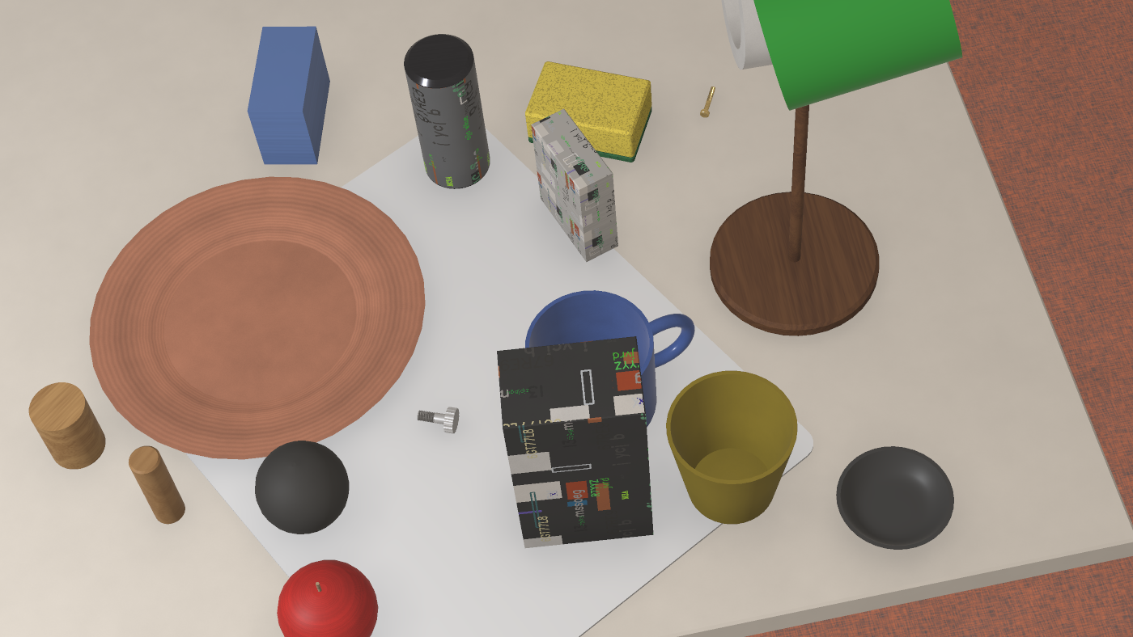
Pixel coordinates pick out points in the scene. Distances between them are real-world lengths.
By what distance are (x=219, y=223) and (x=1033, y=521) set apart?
667 mm

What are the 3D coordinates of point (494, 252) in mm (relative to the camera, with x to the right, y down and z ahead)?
(-56, -52, 1546)

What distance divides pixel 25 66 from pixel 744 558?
30.07 inches

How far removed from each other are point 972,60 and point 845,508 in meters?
1.397

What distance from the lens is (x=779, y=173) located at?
5.159ft

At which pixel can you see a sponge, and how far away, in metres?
(595, 107), 1.573 metres

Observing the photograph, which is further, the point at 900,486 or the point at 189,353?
the point at 189,353

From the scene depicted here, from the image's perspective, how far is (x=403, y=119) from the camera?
1.628 metres

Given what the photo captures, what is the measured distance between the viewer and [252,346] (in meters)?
1.508

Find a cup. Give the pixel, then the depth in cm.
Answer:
(731,443), 142.7 cm

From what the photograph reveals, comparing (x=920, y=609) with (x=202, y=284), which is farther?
(x=920, y=609)

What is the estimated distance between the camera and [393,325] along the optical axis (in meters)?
1.500

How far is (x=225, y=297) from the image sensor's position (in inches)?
60.39

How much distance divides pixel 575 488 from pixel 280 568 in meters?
0.233

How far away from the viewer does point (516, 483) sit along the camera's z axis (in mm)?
1322

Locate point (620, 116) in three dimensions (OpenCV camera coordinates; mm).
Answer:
(43, -160, 1566)

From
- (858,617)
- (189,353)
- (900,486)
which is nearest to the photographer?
(900,486)

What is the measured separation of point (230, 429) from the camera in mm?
1459

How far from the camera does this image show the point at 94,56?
1.688 metres
